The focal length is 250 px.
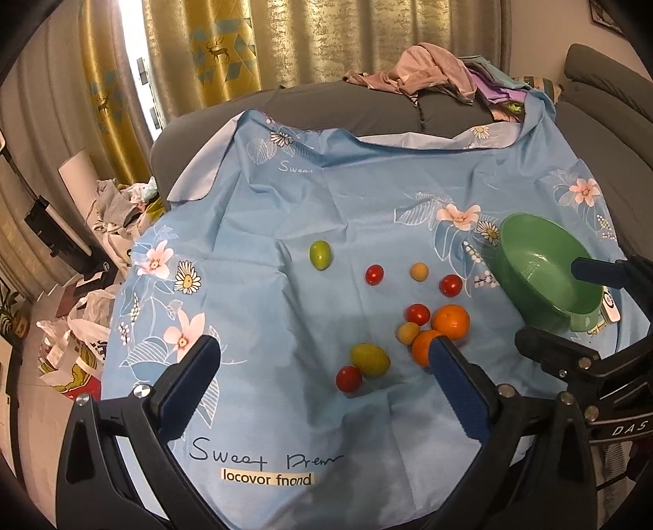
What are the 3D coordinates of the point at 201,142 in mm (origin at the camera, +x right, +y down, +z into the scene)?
(-316, -312, 515)

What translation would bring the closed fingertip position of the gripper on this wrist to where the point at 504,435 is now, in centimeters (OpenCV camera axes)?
(4.9, 1.2, -8.7)

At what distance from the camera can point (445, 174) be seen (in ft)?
1.738

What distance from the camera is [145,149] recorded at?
2.429 ft

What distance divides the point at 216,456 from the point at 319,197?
0.436m

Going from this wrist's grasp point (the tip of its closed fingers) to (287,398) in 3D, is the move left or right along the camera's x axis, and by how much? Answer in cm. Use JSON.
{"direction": "left", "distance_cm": 4.3}

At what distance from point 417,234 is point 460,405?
1.162 feet

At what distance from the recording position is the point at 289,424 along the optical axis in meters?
0.224

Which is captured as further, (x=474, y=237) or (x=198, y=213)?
(x=198, y=213)

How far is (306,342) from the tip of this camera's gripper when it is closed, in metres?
0.159

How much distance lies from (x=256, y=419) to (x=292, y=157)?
559 mm

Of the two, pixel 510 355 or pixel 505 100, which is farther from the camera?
pixel 505 100

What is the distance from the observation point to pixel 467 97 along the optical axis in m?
0.520

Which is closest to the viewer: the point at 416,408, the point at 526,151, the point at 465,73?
the point at 416,408

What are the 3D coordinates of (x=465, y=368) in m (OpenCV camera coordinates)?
(0.052, 0.038, 0.078)

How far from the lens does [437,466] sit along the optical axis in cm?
17.2

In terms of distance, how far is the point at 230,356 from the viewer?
283 millimetres

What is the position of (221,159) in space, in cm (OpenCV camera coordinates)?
(-26.2, -26.5, 54.0)

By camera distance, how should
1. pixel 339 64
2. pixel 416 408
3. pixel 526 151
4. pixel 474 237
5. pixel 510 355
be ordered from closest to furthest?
1. pixel 416 408
2. pixel 510 355
3. pixel 474 237
4. pixel 526 151
5. pixel 339 64

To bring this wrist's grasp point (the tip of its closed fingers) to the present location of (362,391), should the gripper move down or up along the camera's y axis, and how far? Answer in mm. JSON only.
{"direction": "down", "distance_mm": 100}

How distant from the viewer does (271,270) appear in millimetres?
335

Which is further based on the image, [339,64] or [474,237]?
[339,64]

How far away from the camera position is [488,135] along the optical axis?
1.761 feet

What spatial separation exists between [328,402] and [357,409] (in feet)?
0.124

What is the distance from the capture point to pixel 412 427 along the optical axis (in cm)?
19.4

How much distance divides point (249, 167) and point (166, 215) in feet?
0.792

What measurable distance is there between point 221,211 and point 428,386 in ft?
1.559
